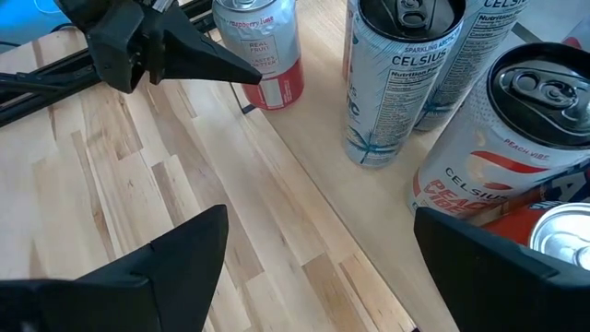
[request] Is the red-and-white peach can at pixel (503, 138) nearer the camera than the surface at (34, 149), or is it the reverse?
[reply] red-and-white peach can at pixel (503, 138)
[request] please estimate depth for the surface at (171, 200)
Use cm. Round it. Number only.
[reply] 45
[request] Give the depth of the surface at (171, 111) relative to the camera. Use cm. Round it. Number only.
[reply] 52
